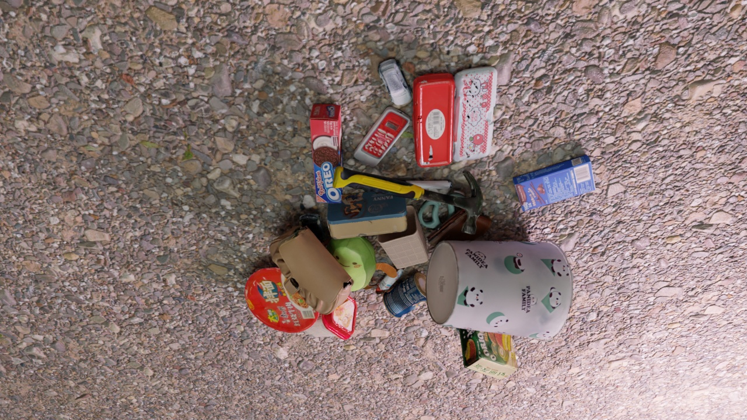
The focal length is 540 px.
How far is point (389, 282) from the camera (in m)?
1.318
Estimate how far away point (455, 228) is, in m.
1.187
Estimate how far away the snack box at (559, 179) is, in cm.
113.3
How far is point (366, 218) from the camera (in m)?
1.112
